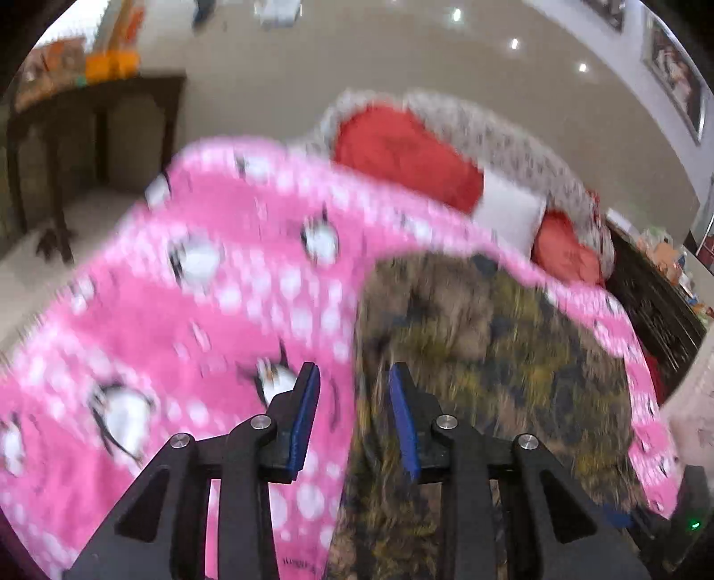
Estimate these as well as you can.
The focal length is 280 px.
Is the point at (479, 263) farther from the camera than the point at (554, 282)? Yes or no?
no

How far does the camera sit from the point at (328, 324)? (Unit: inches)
8.4 inches

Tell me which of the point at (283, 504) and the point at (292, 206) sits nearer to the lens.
the point at (283, 504)

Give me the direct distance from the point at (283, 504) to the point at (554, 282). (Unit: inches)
22.4 inches

